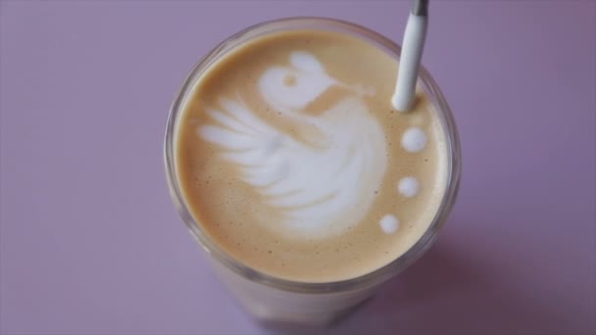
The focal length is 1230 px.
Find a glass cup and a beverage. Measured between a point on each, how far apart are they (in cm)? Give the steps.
Glass cup: pixel (288, 291), depth ≈ 34.2 cm
Beverage: pixel (308, 166), depth ≈ 36.1 cm
Offset in the image plane ≈ 3.5 cm
Depth offset = 36.1 - 34.2 = 1.9 cm
Straight-line distance = √(offset in the image plane² + depth offset²) = √(3.5² + 1.9²) = 4.0 cm
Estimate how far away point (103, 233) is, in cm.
40.7
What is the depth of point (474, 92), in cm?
43.5
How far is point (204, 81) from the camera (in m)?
0.374
